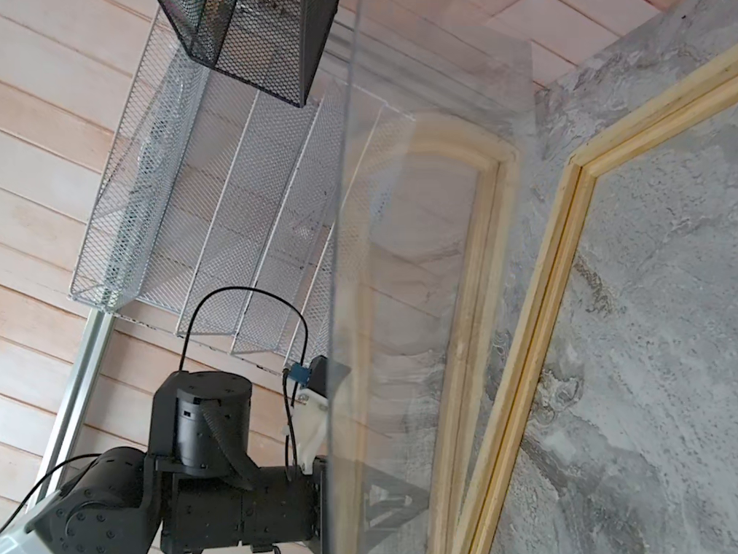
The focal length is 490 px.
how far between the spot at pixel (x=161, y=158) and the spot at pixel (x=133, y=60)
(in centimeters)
16.4
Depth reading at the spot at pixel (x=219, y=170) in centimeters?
63.6
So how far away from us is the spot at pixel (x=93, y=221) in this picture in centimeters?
51.3
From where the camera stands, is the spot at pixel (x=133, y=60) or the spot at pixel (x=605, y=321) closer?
spot at pixel (x=605, y=321)
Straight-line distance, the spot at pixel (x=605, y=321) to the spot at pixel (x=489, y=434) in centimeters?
11.8
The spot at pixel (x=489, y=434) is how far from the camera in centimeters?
38.7
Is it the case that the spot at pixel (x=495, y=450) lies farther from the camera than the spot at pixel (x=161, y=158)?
no
